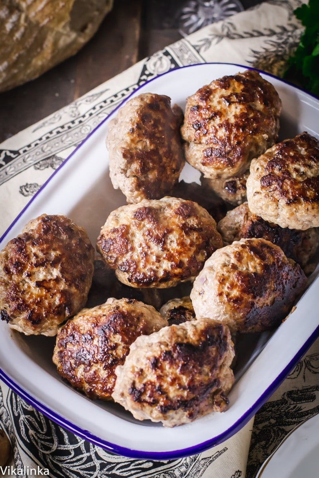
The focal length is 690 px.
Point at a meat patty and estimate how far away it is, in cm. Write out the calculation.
Pixel: (158, 241)
Edge pixels: (97, 249), (219, 234)
Size in the image = sqrt((219 - 97)^2 + (249 - 234)^2) = 123 px
Physical size ≈ 7.8 cm
Depth = focal length * physical size / size in the image = 690 * 7.8 / 123 = 43.8 cm
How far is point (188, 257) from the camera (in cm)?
43.4
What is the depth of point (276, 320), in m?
0.434
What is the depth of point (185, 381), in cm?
38.4
